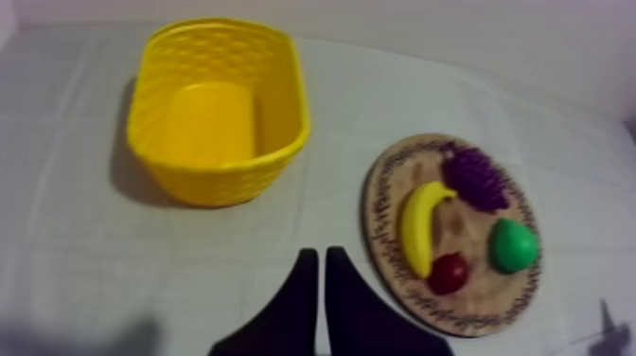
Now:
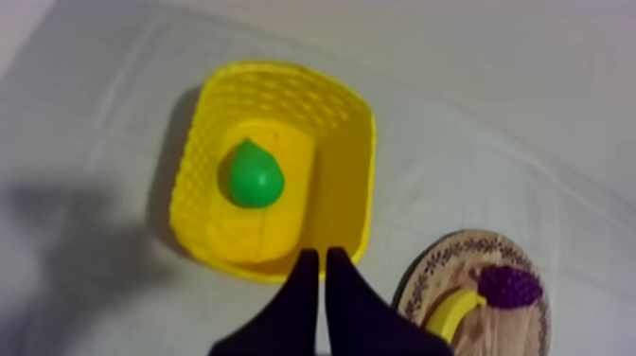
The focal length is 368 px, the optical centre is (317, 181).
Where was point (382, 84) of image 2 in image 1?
[301, 41]
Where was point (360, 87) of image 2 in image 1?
hidden
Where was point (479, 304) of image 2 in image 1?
[448, 196]
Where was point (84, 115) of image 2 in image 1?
[46, 114]
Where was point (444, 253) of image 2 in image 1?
[398, 156]
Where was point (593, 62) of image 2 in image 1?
out of view
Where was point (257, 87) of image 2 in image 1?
[191, 48]
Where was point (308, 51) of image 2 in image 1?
hidden
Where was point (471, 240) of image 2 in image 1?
[422, 142]
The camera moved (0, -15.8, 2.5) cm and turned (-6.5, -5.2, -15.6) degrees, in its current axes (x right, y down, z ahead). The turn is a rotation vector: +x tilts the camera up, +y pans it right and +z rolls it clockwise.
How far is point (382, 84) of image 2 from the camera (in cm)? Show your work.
In image 1: (301, 41)
Lens distortion: too large to triangulate
Depth by eye ~ 57.4 cm
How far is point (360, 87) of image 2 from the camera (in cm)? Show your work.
In image 1: hidden, so can't triangulate
Depth by eye ~ 56.0 cm
